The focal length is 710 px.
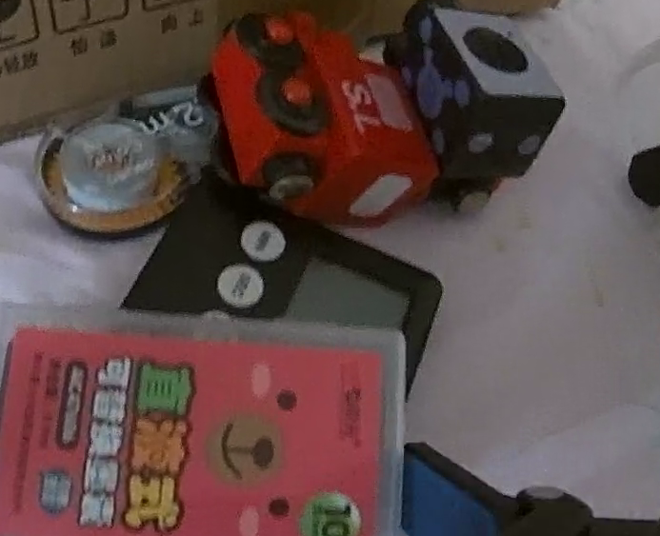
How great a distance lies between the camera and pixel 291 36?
0.559 feet

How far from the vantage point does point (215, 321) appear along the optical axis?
144 millimetres

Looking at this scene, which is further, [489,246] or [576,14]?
[576,14]

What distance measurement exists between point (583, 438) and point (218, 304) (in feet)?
0.323

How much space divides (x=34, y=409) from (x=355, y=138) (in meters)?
0.093

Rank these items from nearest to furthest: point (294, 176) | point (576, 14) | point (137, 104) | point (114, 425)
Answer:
point (114, 425)
point (294, 176)
point (137, 104)
point (576, 14)

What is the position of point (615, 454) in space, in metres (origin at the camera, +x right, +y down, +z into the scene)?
(0.077, 0.047, 0.170)

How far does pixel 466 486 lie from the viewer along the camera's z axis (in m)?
0.114

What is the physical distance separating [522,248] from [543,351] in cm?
3.2

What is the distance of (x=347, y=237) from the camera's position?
0.584ft

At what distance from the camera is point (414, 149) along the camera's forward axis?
17.3 centimetres

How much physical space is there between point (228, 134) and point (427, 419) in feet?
0.284

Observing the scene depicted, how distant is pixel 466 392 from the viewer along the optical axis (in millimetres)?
171

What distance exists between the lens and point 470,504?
0.359 feet

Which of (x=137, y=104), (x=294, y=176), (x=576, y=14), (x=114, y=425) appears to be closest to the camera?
(x=114, y=425)

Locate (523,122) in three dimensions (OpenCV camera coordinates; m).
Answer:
(0.048, -0.035, 0.167)

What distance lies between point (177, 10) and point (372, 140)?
63 mm

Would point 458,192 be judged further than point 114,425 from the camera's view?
Yes

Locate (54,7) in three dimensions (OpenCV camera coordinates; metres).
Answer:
(-0.064, -0.064, 0.155)

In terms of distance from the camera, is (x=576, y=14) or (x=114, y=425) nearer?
(x=114, y=425)

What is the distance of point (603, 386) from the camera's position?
18.0cm

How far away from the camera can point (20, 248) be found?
16.5cm
